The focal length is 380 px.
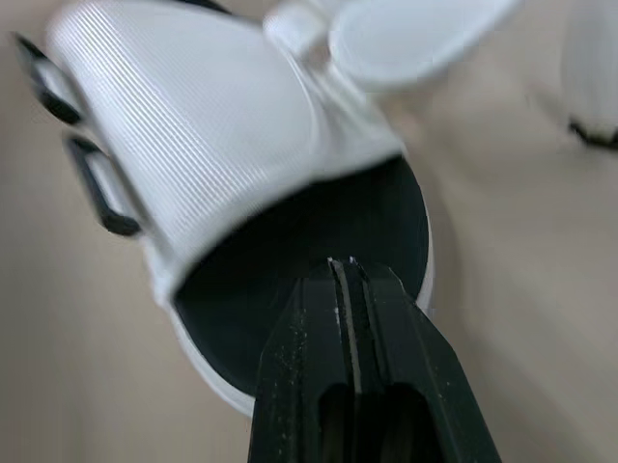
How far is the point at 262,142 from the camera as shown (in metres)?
0.094

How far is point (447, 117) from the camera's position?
0.179 metres

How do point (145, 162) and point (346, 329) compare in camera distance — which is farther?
point (145, 162)

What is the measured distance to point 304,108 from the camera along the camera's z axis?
0.106 m

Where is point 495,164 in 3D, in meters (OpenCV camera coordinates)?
(0.078, -0.029, 0.157)

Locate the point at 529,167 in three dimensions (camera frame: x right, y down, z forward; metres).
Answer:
(0.091, -0.027, 0.154)

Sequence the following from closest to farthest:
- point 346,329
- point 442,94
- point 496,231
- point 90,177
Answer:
point 346,329, point 90,177, point 496,231, point 442,94

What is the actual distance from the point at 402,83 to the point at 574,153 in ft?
0.318

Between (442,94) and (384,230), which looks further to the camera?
(442,94)

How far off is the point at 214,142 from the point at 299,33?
0.059m

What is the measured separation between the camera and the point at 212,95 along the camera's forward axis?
0.101m

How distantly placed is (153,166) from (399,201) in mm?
72

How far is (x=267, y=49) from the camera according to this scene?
0.118 m

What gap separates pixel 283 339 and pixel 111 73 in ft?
0.298

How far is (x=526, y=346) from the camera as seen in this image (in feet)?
0.369

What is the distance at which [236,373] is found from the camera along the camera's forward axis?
0.092 metres

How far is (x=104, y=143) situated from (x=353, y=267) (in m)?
0.080

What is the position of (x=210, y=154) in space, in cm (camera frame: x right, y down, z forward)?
(-2.4, -1.9, 9.0)

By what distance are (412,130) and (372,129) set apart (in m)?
0.069

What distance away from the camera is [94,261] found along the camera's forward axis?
0.151 meters

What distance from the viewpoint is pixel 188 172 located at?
0.295 feet

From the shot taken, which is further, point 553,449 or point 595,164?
point 595,164

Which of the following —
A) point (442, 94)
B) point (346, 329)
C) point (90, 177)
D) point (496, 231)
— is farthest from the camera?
point (442, 94)
